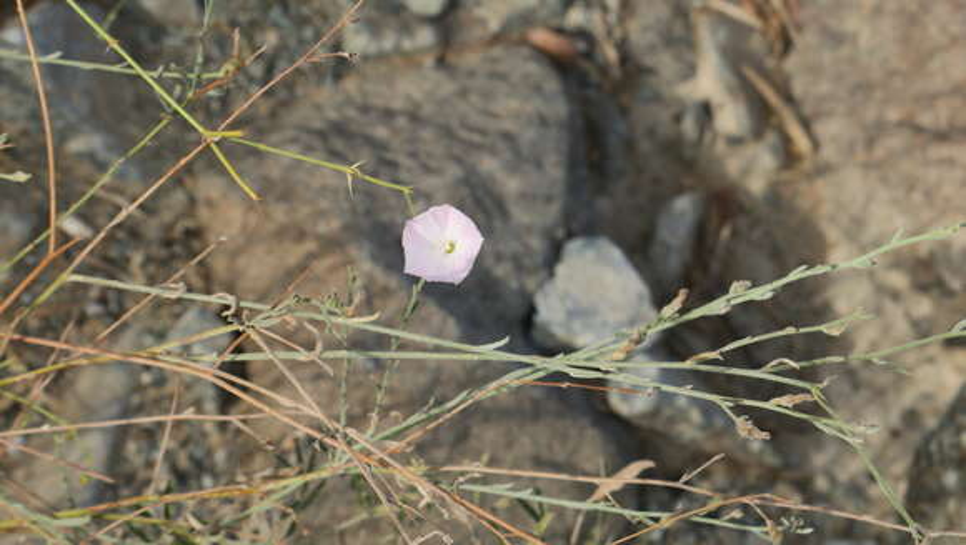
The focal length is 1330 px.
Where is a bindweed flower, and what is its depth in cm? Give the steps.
Position in the image: (440, 245)
Edge pixels: (405, 259), (478, 230)
Size in the image = sqrt((478 - 405)^2 + (259 - 230)^2) = 79 px
Physical size ≈ 2.1 cm
Depth = focal length * physical size / size in the image = 1330 * 2.1 / 79 = 35.4 cm
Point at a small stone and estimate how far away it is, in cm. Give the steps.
Position in the image: (590, 295)
Edge pixels: (535, 337), (632, 265)
Size in the image = sqrt((632 - 535)^2 + (337 - 265)^2) = 121 px
Physical size ≈ 4.8 cm
Depth = focal length * physical size / size in the image = 1330 * 4.8 / 121 = 52.8 cm
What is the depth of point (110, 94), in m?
0.509
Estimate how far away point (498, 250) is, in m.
0.530
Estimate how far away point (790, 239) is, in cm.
59.7
